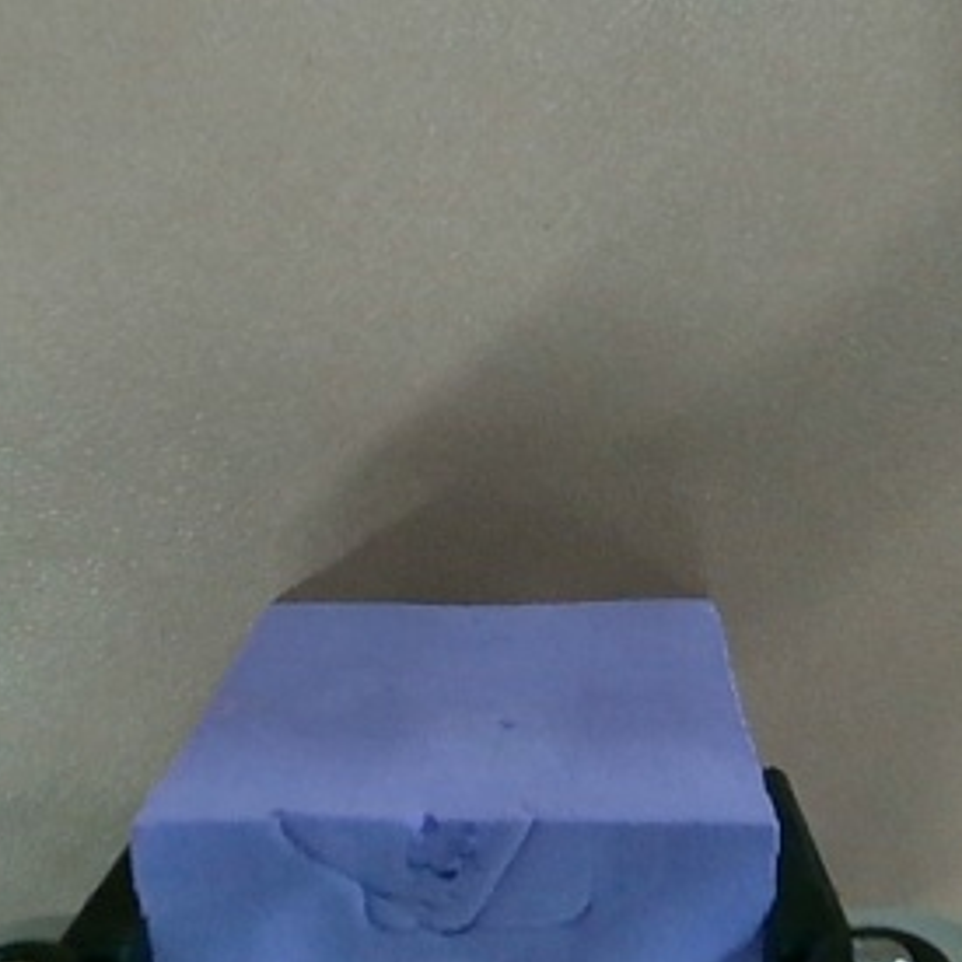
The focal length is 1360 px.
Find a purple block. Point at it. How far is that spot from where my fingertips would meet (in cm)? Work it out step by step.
Where the fingertips would meet: pixel (478, 830), depth ≈ 16.4 cm
Purple block: pixel (456, 855), depth ≈ 12.1 cm
Forward = object depth − fingertip depth = 12.1 − 16.4 = -4.3 cm
Right of the fingertips ≈ 0.1 cm
Down from the fingertips ≈ -1.4 cm
Straight-line distance = √(forward² + right² + down²) = √((-4.3)² + 0.1² + (-1.4)²) = 4.5 cm
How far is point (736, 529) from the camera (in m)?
0.178
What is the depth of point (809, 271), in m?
0.173
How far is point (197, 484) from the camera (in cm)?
17.6
